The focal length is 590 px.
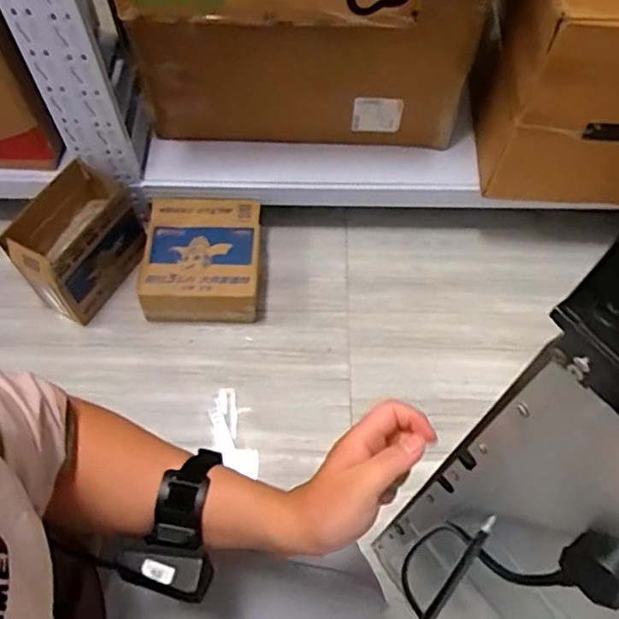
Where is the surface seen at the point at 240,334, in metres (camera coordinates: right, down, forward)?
(-0.128, 0.047, 1.086)

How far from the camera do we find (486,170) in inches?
40.96

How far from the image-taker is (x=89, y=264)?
1.029 metres

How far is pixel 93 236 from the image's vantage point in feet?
3.242

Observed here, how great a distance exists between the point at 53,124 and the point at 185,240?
0.294 meters

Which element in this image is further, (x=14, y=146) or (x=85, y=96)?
(x=14, y=146)

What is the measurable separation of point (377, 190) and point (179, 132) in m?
0.398

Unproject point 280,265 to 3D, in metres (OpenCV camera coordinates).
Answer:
(-0.059, -0.088, 1.167)

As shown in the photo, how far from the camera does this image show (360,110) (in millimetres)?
1029

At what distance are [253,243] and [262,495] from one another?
0.661 metres

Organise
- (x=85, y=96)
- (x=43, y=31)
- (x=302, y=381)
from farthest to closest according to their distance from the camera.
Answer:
(x=302, y=381) → (x=85, y=96) → (x=43, y=31)

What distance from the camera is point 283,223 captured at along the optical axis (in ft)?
3.915

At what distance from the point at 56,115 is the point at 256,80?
0.336 metres

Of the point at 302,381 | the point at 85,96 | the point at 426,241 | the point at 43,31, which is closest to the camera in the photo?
the point at 43,31

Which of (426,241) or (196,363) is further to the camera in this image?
(426,241)

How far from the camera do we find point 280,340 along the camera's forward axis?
107.9cm

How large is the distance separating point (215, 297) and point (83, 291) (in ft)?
0.818

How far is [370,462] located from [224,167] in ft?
2.646

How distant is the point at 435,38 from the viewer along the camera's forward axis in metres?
0.870

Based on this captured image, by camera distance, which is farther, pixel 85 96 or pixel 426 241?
pixel 426 241

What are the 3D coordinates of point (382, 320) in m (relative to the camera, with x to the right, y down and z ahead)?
(0.138, 0.020, 1.106)

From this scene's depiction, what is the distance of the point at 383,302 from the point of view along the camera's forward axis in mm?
1123

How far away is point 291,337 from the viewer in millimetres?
1085
